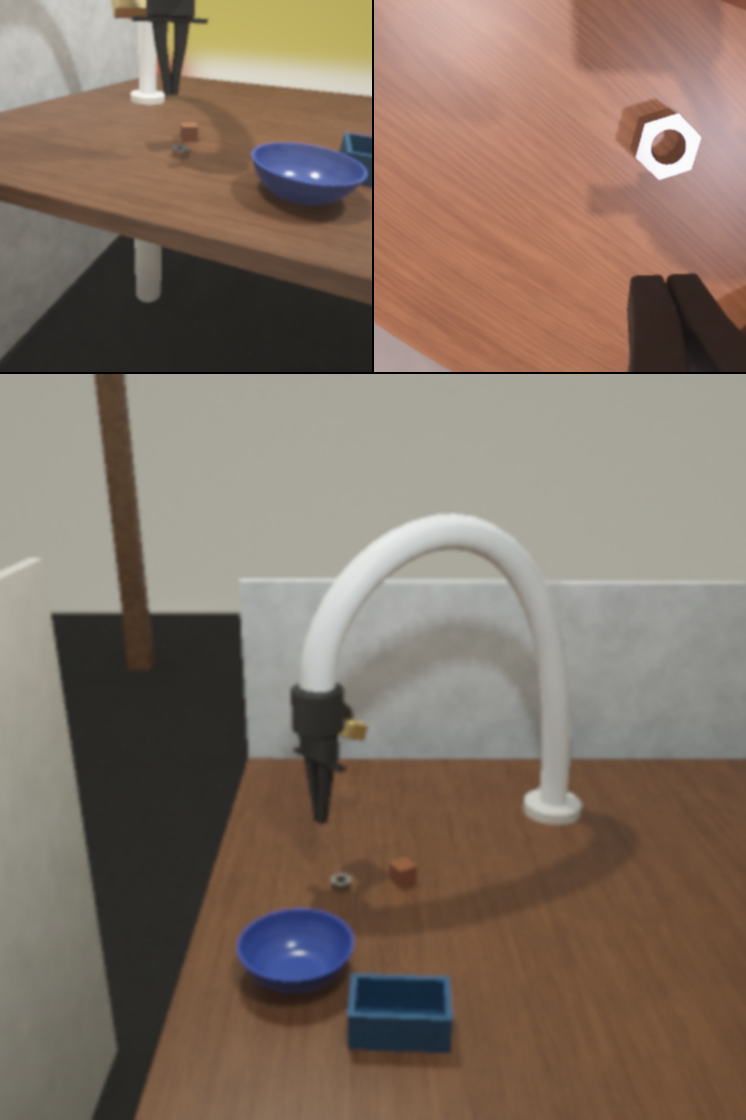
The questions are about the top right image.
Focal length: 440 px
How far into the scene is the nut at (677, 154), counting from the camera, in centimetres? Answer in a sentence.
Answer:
The estimated depth of the nut at (677, 154) from the camera is 19.3 cm.
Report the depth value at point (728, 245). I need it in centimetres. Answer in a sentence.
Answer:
Relative to the camera, point (728, 245) sits at a depth of 22.1 cm.
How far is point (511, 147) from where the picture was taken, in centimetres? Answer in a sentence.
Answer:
The distance from the camera to point (511, 147) is 19.6 cm.
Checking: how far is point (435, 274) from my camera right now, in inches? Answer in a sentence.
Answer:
In camera coordinates, point (435, 274) has a depth of 8.6 in.
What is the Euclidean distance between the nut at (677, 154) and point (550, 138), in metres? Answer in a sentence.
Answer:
The Euclidean distance from the nut at (677, 154) to point (550, 138) measures 0.057 m.
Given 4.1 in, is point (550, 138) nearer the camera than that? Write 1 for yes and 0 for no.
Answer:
0
